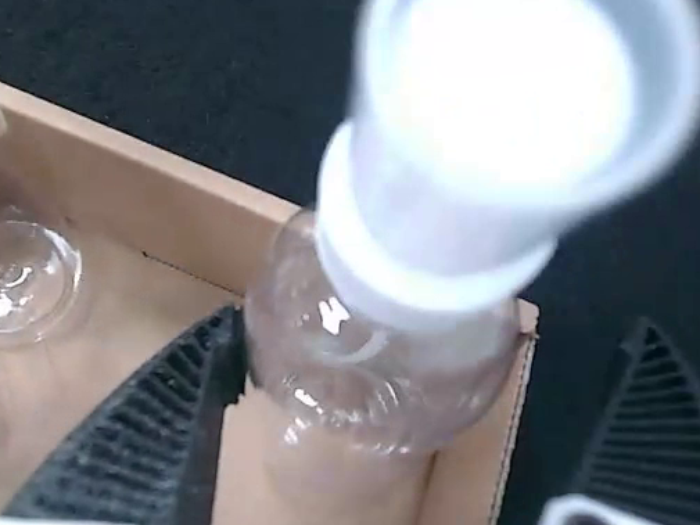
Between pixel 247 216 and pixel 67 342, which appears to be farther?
pixel 67 342

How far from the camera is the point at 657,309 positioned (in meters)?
0.199

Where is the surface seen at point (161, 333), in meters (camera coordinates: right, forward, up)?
(-0.055, 0.182, -0.021)

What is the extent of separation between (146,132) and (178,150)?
1.3cm

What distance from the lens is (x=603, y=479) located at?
8.6 centimetres

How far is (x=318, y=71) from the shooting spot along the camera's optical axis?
22.7cm

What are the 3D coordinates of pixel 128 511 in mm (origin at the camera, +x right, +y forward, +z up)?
(-29, 81, -32)

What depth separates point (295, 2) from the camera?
0.791 feet

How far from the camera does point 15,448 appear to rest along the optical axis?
165 millimetres

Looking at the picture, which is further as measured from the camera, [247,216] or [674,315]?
[674,315]

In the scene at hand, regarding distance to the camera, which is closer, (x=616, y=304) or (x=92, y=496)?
(x=92, y=496)

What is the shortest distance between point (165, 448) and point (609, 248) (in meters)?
0.163

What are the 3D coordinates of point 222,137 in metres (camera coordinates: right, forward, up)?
(-0.044, 0.211, 0.043)

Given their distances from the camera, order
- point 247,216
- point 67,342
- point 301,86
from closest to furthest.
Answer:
point 247,216, point 67,342, point 301,86

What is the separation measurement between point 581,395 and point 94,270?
14.8 cm

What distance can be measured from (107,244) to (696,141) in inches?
8.03

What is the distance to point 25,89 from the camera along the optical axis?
0.213 m

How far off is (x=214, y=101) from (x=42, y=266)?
80mm

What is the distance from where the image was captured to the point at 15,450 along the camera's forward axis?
165mm

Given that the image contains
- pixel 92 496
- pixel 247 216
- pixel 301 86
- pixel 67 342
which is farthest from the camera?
pixel 301 86

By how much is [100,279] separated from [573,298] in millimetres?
144

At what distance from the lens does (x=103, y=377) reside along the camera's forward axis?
0.175m

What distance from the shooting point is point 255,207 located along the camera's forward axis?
0.443ft
